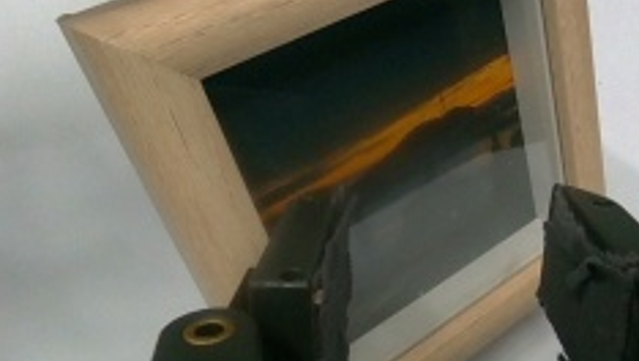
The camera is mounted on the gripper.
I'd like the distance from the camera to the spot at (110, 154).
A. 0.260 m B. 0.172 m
A
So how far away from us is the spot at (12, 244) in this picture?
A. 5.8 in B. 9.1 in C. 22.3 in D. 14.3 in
B
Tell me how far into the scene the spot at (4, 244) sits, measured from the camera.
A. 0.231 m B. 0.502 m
A
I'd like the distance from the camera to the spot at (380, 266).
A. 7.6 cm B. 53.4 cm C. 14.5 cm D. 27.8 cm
C
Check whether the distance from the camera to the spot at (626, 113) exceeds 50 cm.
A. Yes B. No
B
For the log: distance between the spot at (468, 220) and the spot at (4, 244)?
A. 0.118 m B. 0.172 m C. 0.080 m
B
